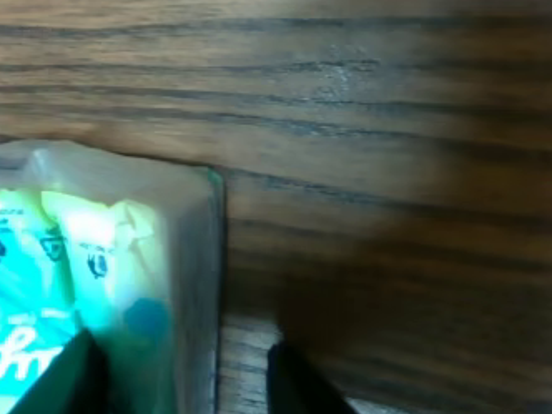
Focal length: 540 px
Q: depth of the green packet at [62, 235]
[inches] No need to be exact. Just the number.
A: 3
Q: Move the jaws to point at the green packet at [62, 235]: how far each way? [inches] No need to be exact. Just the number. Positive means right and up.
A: -1, 1
